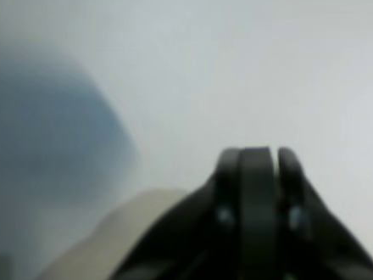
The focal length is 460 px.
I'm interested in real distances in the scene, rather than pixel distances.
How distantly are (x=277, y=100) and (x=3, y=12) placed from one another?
10.0cm

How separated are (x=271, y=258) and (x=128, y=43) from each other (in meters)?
0.11

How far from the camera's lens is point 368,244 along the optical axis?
150mm

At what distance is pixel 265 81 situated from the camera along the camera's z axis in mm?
163

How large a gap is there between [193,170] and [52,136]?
0.05 meters

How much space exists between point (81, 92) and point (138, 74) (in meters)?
0.02

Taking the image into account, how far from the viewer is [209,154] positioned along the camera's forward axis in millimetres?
162

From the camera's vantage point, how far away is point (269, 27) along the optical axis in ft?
0.55

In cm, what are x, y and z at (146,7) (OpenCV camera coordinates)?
(-1.3, -4.5, 17.3)

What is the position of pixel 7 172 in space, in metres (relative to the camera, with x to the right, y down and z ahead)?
(-0.061, 0.012, 0.171)

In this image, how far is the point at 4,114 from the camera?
0.17 m

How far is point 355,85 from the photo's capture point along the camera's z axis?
0.16 meters

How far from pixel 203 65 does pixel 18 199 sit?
80mm

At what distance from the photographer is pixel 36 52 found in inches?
6.92

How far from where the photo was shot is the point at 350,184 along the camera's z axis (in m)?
0.15

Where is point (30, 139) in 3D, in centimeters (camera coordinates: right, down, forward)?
(-5.3, 0.1, 17.2)

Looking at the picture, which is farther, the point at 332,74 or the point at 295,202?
the point at 332,74

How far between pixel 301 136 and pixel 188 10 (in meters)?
0.06

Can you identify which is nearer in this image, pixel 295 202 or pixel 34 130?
pixel 295 202

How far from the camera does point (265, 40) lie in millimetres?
166

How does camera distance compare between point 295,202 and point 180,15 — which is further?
point 180,15
